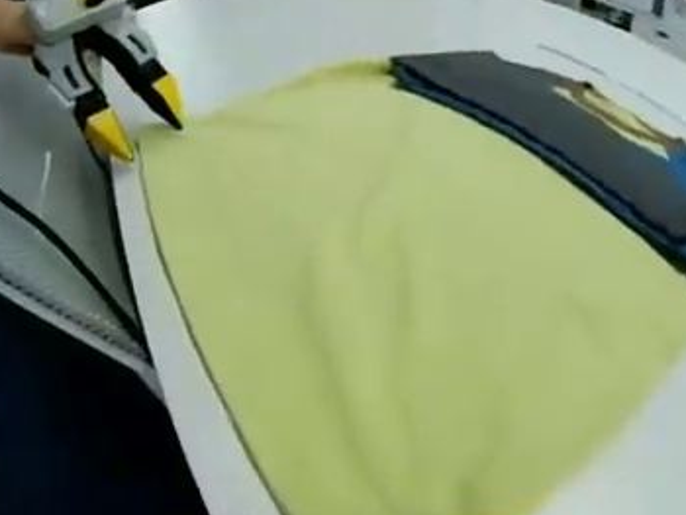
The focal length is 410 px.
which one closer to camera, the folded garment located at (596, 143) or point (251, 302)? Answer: point (251, 302)
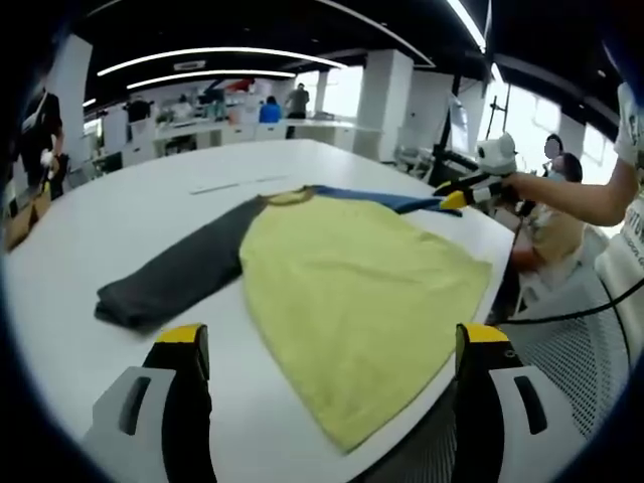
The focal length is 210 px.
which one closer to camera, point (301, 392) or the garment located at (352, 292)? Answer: point (301, 392)
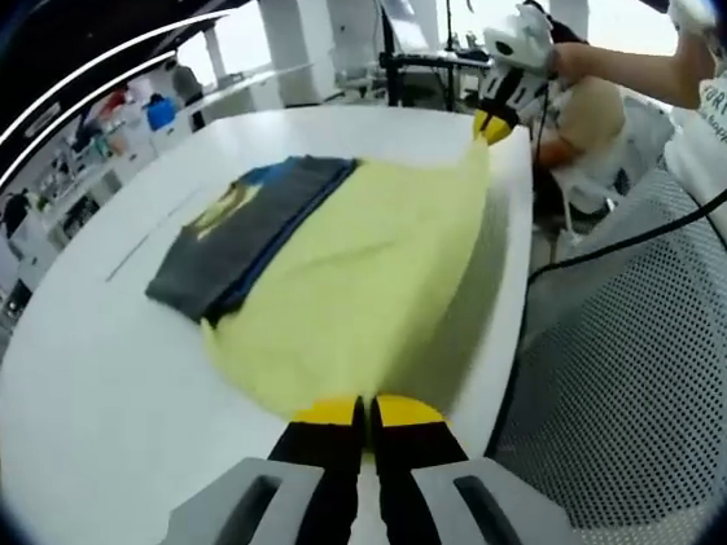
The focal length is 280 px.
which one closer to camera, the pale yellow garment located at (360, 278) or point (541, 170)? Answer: the pale yellow garment located at (360, 278)
